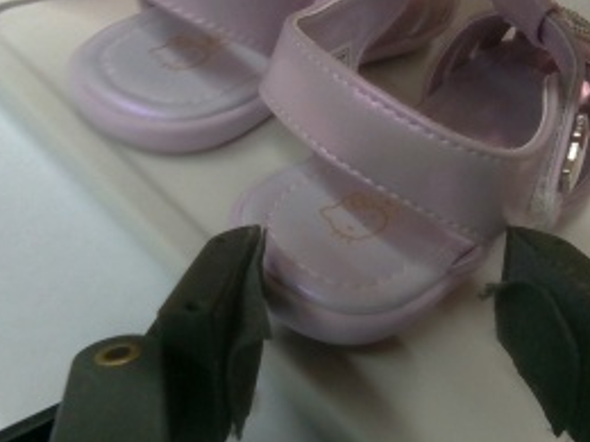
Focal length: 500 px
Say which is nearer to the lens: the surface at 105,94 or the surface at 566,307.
The closer one is the surface at 566,307.
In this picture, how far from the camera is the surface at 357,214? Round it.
Looks like 11cm.
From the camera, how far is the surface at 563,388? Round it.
About 7cm from the camera.
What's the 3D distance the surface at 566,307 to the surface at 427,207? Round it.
They're about 3cm apart.
